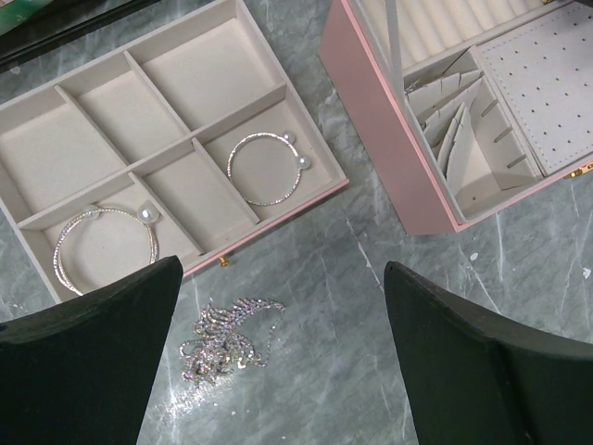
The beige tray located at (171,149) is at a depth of 261 mm.
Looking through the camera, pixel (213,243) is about 281 mm away.
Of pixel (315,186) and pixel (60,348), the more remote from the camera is pixel (315,186).
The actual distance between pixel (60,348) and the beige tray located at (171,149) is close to 206 mm.
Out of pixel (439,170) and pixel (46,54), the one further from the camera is pixel (46,54).
